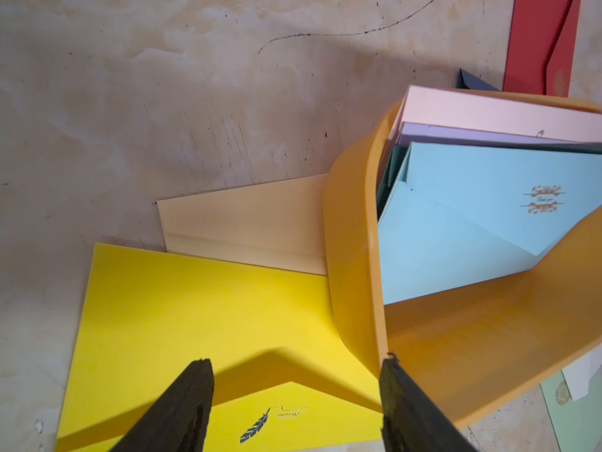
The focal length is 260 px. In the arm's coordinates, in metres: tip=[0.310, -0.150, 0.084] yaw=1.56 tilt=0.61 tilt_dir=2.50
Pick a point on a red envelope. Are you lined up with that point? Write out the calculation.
Red envelope: pixel (545, 22)
Where the gripper would land if lowered vertically: (244, 316)
Error right in the image ≈ 0.317 m
Error up in the image ≈ 0.253 m
Image right, in the arm's axes = (cos(yaw), sin(yaw)) = (cos(1.56), sin(1.56)) = (0.011, 1.000)
Image up, in the arm's axes = (-sin(yaw), cos(yaw)) = (-1.000, 0.011)
Move = error right · image right + error up · image up = 0.317 · (0.011, 1.000) + 0.253 · (-1.000, 0.011) = (-0.250, 0.320) m
Goal = tip + move = (0.310, -0.150) + (-0.250, 0.320) = (0.060, 0.170) m
Distance to move = √((-0.250)² + 0.320²) = 0.406 m
Lined up (within 0.02 m)? 0.406 ≥ 0.02, so no
